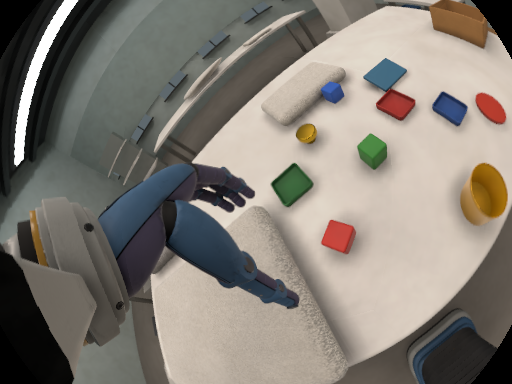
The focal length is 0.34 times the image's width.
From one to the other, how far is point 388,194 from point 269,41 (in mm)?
5602

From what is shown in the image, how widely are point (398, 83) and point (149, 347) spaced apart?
426.2cm

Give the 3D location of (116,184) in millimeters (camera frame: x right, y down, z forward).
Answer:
(-5071, -273, 4892)

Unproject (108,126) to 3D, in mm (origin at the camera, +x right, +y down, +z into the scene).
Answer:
(-4430, -1967, 3623)

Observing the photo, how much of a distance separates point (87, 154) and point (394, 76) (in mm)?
6966

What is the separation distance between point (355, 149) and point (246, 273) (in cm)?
39.0

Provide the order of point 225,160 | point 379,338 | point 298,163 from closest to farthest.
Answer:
point 379,338, point 298,163, point 225,160

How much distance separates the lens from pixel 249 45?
1816mm

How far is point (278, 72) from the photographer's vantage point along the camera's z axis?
2.626 m

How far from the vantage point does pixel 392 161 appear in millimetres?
291

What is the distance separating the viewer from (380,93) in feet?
1.173

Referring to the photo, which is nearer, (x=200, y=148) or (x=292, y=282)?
(x=292, y=282)

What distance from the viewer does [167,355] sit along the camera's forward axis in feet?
1.170

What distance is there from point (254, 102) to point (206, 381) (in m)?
1.073

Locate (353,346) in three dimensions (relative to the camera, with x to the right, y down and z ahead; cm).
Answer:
(18.0, 28.5, 19.2)

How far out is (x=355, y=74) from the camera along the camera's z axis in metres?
0.441

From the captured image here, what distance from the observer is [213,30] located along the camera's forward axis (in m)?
3.084

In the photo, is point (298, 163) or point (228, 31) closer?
point (298, 163)

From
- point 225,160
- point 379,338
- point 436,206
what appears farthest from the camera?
point 225,160

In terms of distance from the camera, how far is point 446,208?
18.2cm

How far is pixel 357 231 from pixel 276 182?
0.812ft

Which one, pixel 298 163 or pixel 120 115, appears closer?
pixel 298 163

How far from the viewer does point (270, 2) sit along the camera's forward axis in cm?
283.3
